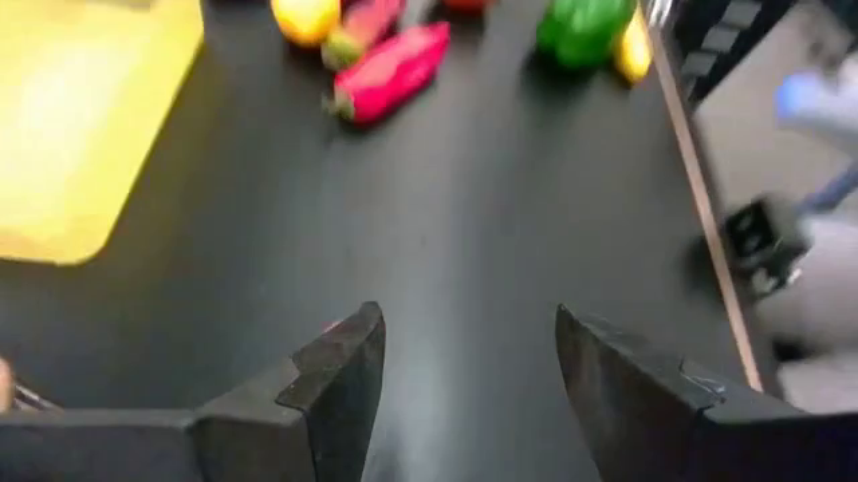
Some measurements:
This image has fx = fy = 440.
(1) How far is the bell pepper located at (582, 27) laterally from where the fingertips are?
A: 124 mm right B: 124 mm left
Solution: A
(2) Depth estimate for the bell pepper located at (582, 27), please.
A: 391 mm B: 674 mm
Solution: A
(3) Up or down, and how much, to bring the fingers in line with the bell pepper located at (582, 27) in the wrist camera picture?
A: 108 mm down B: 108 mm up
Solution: B
